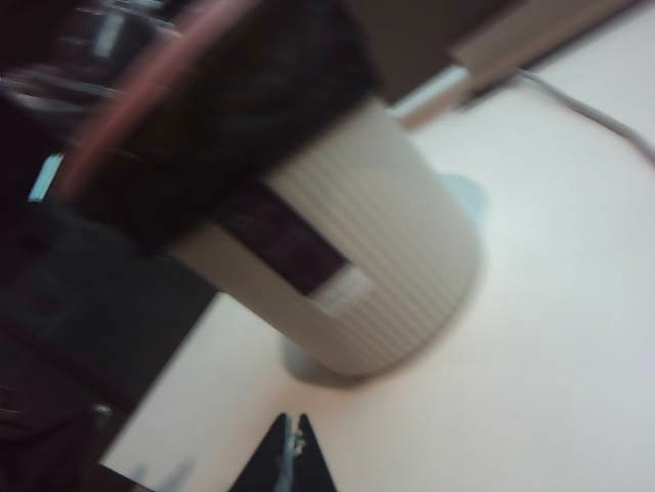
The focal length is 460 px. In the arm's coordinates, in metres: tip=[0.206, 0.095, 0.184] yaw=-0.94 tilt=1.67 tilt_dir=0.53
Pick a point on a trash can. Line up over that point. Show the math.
Trash can: at (388, 235)
Going straight down, the gripper lands: below the picture
Gap right in the picture ≈ -0.004 m
Gap up in the picture ≈ 0.229 m
Picture right, in the arm's axes = (cos(yaw), sin(yaw)) = (cos(-0.94), sin(-0.94)) = (0.590, -0.808)
Picture up, in the arm's axes = (-sin(yaw), cos(yaw)) = (0.808, 0.590)
Move = gap right * picture right + gap up * picture up = -0.004 * (0.590, -0.808) + 0.229 * (0.808, 0.590) = (0.183, 0.138) m
New position = tip + move = (0.206, 0.095) + (0.183, 0.138) = (0.389, 0.233) m
Distance to move = sqrt(0.183^2 + 0.138^2) = 0.229 m
Already lined up (within 0.02 m)? 0.229 >= 0.02, so no
